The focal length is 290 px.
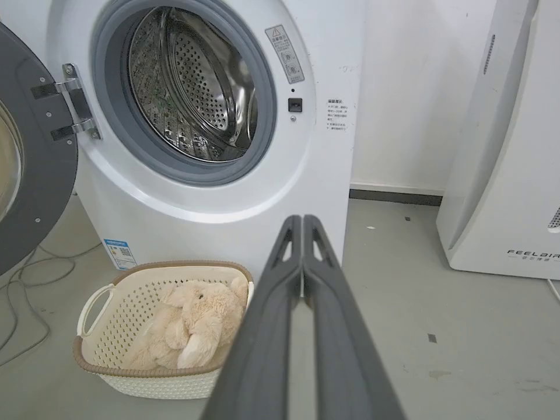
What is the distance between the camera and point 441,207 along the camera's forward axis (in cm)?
84.8

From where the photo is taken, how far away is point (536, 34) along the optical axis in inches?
16.76

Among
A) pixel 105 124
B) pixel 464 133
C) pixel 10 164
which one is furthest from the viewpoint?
pixel 464 133

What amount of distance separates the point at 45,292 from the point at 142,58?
26.96 inches

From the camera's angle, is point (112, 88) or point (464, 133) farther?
point (464, 133)

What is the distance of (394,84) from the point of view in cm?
82.4

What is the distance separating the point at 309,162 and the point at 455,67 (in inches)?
23.70

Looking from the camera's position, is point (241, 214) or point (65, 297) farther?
point (65, 297)

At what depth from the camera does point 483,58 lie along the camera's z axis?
605 mm

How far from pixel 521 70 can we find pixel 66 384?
3.537 feet

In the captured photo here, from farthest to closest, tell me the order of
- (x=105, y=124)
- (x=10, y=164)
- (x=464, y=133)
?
(x=464, y=133) > (x=105, y=124) > (x=10, y=164)

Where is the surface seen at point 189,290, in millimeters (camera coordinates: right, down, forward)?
(-174, 155, 562)

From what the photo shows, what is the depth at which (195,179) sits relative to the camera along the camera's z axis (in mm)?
594

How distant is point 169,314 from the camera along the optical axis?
22.37 inches

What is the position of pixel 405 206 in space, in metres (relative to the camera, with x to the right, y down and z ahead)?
(0.461, -0.012, 1.032)

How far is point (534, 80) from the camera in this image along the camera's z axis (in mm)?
460

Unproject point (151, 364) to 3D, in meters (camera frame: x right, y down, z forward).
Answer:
(-0.245, 0.296, 0.560)

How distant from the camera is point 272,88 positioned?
1.488 feet

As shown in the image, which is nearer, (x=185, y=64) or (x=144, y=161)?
(x=144, y=161)

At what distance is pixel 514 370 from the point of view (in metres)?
0.539

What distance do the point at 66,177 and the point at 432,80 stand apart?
0.926m

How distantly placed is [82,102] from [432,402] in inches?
33.97

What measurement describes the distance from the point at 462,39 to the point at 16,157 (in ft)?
3.326
